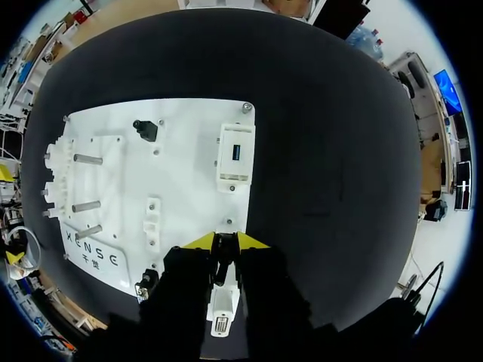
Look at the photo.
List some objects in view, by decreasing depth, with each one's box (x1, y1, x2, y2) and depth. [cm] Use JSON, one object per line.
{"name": "white assembly board", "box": [46, 99, 255, 296], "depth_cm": 14.4}
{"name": "black plastic connector", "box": [133, 120, 158, 142], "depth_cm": 11.3}

